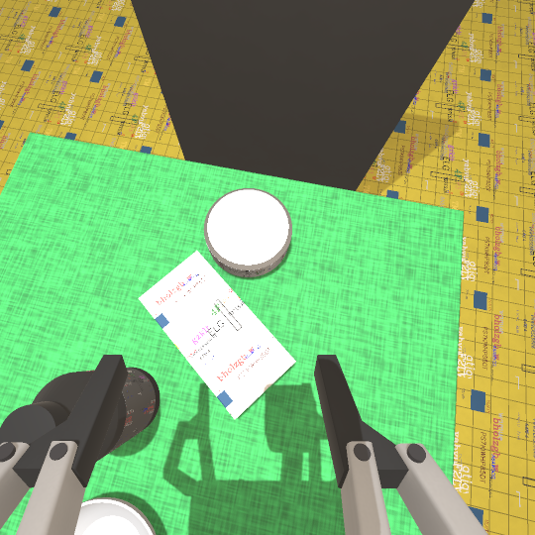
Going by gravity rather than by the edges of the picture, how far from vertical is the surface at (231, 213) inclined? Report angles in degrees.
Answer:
90
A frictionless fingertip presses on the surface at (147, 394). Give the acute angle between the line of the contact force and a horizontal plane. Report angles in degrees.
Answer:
0
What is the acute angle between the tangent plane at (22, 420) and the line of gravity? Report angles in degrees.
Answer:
90
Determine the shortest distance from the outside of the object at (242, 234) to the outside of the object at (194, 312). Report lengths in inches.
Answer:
0.3
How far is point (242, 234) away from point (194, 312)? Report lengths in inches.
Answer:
3.3
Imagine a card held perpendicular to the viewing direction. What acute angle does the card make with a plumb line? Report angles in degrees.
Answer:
74
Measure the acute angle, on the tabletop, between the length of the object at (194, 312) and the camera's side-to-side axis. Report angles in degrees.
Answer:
47
